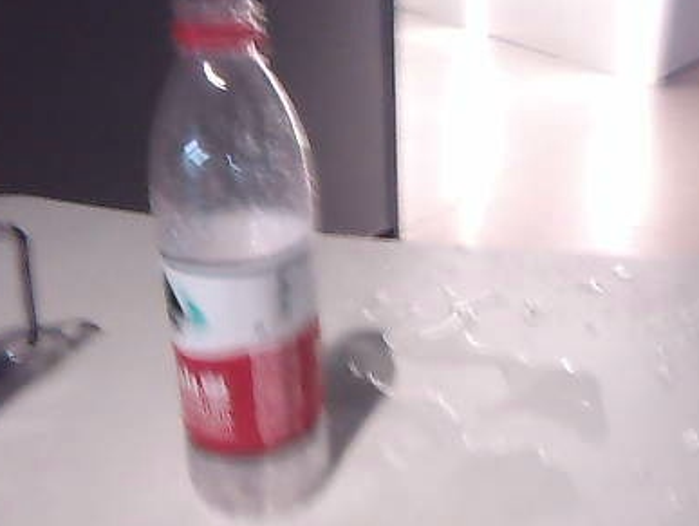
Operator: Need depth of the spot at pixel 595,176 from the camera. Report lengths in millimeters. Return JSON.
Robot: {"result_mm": 3349}
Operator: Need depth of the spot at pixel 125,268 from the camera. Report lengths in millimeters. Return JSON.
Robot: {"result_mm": 663}
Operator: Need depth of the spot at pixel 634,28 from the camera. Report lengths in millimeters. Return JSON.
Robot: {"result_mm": 4763}
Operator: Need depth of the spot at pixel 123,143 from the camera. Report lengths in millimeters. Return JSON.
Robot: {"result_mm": 1725}
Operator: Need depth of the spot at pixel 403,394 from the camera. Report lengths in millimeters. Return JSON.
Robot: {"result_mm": 471}
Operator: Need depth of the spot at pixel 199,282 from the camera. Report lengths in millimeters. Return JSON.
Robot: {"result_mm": 335}
